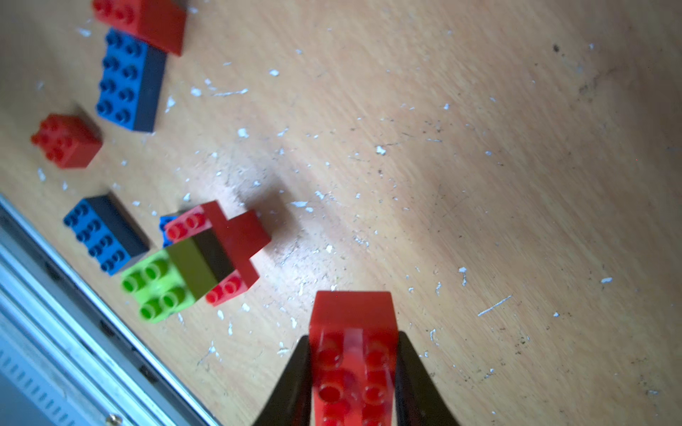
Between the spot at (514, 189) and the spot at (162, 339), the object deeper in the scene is the spot at (162, 339).
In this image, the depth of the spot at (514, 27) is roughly 17 centimetres.
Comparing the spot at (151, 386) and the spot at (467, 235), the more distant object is the spot at (151, 386).
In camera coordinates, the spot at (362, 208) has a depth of 20 centimetres.
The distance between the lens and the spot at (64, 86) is 21 centimetres.
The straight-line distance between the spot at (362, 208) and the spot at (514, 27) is 16 centimetres.
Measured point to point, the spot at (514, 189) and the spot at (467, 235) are 5 centimetres apart.
